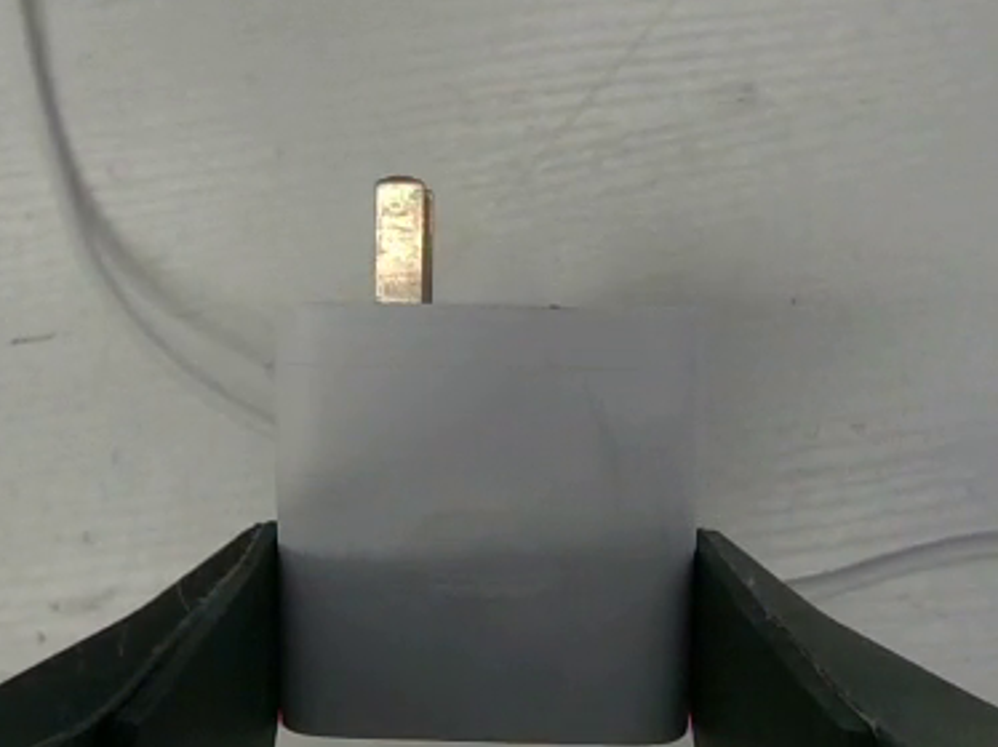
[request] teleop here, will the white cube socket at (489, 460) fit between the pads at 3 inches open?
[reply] Yes.
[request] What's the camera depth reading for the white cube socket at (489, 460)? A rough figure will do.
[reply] Estimated at 5 inches.
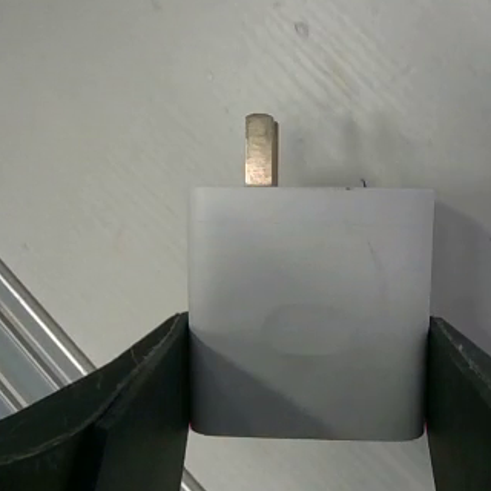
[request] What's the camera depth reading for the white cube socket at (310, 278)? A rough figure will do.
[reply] Estimated at 5 inches.
